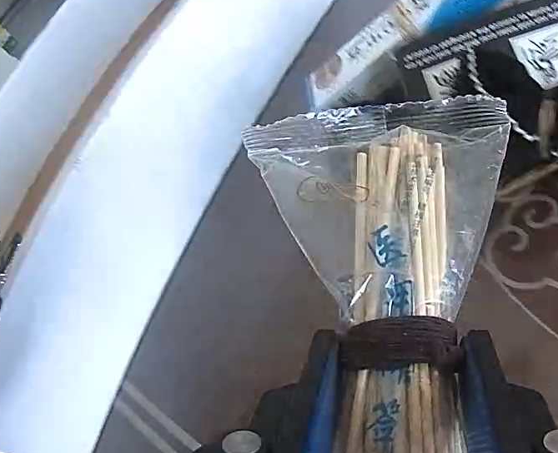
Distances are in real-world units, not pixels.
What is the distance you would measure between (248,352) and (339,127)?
161mm

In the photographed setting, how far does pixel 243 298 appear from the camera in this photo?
0.931 ft

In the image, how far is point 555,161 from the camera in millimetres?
181

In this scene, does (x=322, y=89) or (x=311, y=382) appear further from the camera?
(x=322, y=89)

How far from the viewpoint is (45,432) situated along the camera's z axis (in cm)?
27.9

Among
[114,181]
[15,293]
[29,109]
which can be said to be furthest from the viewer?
[29,109]

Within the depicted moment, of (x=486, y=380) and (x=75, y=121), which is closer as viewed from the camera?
(x=486, y=380)

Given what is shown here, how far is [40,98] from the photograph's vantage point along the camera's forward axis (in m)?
0.54

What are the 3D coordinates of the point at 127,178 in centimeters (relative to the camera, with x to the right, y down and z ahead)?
(-9.1, -2.7, 29.5)

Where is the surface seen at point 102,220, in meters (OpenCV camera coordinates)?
(-0.104, -0.003, 0.287)

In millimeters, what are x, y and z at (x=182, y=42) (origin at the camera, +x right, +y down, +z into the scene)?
(-63, -112, 300)

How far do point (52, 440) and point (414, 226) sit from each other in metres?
0.28

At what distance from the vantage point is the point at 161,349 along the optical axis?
0.30 metres

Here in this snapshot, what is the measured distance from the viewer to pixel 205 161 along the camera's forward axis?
335 mm

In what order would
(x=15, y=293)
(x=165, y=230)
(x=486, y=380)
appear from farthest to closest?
(x=165, y=230)
(x=15, y=293)
(x=486, y=380)

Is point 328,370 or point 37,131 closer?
point 328,370

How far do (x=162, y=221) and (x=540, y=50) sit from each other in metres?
0.24

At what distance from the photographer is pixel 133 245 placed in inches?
12.08

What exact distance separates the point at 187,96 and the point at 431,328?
251 millimetres

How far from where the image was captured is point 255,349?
0.860ft

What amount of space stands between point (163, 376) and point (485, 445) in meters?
0.24

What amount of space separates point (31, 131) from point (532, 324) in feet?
1.79

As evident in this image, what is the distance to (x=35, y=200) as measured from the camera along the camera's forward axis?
522mm
